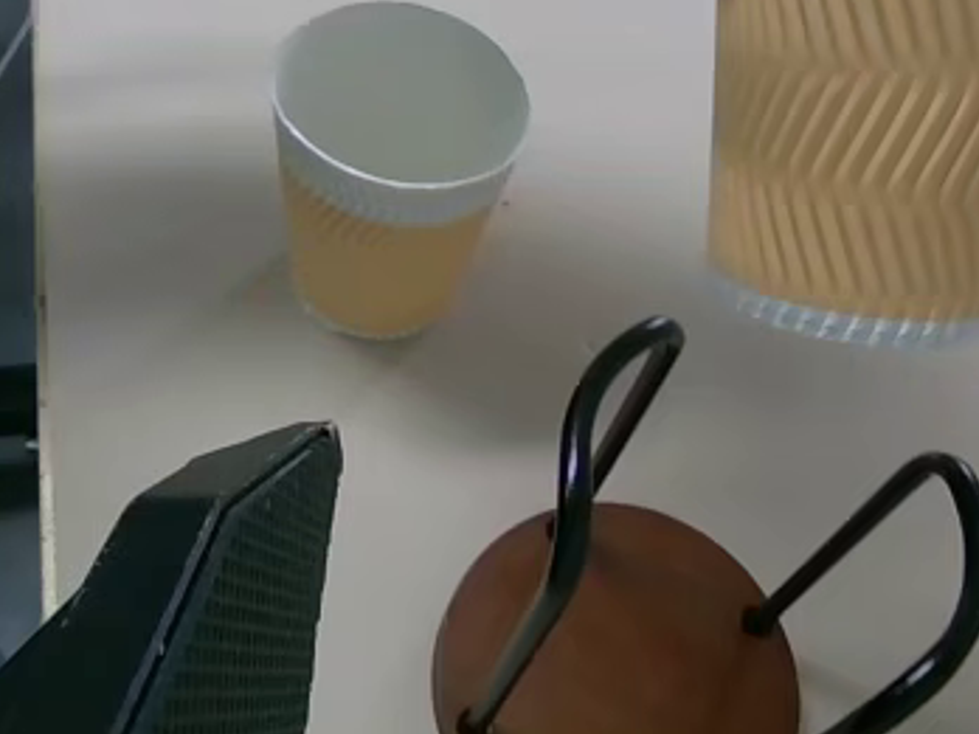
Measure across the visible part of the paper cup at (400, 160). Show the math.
Real span ≈ 10.2 cm
Edge pixels: (400, 4), (400, 336)
Span in pixels = 336 - 4 = 332 px
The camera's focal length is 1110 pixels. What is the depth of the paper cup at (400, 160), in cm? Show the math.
Depth = focal length × real span / span in pixels = 1110 × 10.2 / 332 = 34.1 cm
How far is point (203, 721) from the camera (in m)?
0.068
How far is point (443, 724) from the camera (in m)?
0.293
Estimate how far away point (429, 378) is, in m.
0.361
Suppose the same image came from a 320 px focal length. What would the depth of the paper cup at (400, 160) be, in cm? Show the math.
Depth = focal length × real span / span in pixels = 320 × 10.2 / 332 = 9.8 cm
